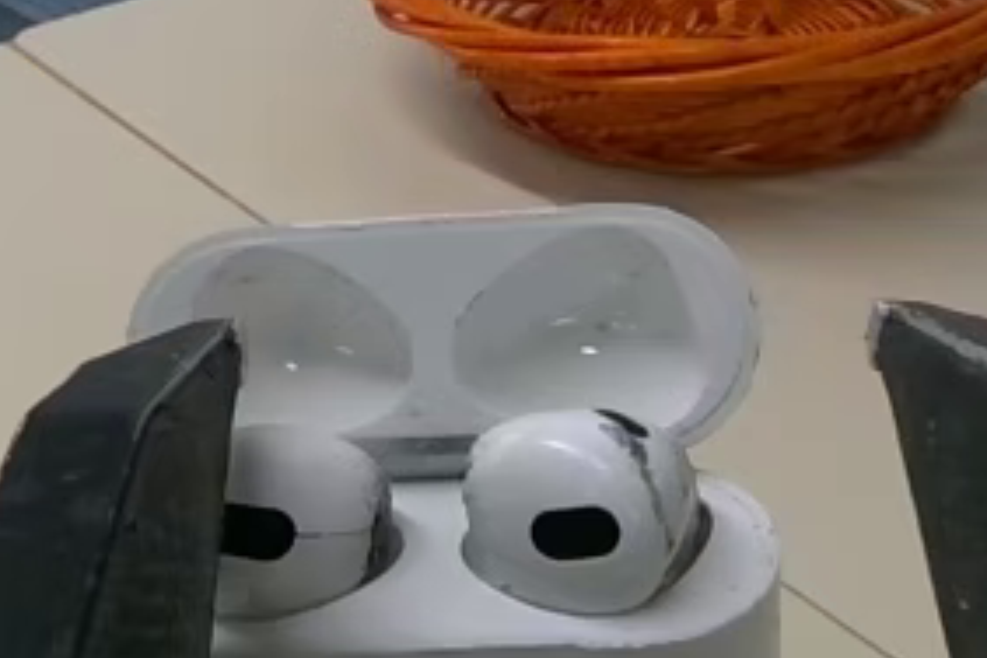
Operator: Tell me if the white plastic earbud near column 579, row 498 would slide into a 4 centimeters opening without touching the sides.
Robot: Yes
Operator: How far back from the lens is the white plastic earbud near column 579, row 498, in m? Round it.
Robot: 0.12 meters
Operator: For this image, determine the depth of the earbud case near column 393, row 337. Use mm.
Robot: 139 millimeters
